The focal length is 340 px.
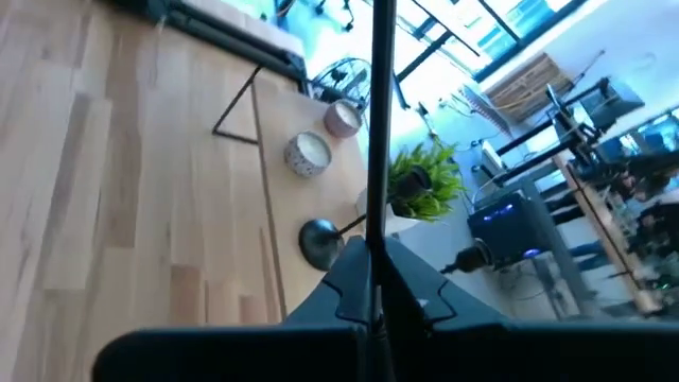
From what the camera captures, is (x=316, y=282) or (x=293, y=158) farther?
(x=293, y=158)

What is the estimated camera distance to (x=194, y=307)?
17.68 inches

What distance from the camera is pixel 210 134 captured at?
60.2 centimetres

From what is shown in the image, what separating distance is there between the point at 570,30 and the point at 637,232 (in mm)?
2969

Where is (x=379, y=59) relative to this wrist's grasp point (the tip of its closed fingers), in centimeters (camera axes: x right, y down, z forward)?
(-0.2, -5.3, -2.1)

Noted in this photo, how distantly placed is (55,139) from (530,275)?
10.314ft

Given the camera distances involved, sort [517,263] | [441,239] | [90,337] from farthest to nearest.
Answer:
[517,263] > [441,239] > [90,337]

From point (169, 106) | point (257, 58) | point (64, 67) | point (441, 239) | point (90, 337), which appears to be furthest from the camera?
point (441, 239)

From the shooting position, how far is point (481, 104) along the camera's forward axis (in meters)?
4.913

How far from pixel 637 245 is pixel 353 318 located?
319.1 centimetres

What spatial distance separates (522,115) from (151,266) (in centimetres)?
544.4

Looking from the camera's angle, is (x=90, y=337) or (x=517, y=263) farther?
(x=517, y=263)

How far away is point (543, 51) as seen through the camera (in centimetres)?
451.1

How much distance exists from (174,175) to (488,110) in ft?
17.120

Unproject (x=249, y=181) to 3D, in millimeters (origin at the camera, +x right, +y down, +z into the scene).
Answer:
(-171, -19, 609)

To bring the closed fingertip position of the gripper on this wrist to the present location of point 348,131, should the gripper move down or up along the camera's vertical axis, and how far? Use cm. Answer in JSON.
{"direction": "up", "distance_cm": 12.0}

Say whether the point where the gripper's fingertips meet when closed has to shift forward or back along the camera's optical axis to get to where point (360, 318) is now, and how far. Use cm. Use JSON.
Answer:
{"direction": "back", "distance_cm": 4.9}

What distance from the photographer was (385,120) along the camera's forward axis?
0.307ft

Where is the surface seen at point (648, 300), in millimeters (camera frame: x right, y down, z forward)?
(1923, 688, 2167)

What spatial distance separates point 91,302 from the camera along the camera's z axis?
14.93 inches

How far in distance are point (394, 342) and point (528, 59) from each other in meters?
5.543

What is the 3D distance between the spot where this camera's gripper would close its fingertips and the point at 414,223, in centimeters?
38.2

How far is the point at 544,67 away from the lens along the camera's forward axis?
460.5 cm

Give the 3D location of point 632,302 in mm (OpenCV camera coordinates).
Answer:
(1933, 744, 2298)

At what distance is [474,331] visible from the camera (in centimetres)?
4.3

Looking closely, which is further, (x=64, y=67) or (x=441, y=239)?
(x=441, y=239)

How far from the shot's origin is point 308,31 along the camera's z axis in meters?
2.974
